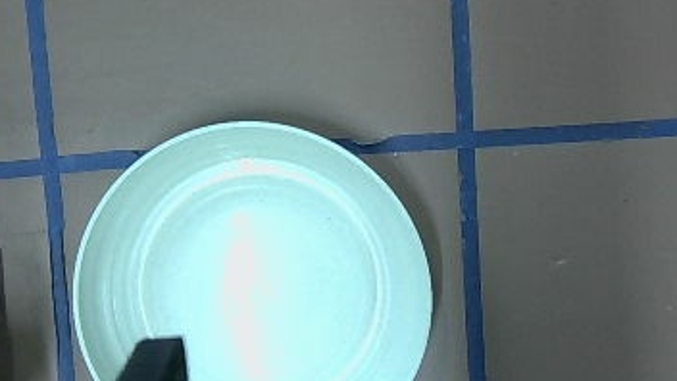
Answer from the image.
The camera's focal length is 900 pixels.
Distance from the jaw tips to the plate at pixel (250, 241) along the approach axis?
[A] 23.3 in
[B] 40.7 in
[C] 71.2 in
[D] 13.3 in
[D] 13.3 in
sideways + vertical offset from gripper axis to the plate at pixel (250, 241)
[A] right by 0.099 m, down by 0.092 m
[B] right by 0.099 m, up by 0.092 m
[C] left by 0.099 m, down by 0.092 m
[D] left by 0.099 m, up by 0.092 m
[C] left by 0.099 m, down by 0.092 m
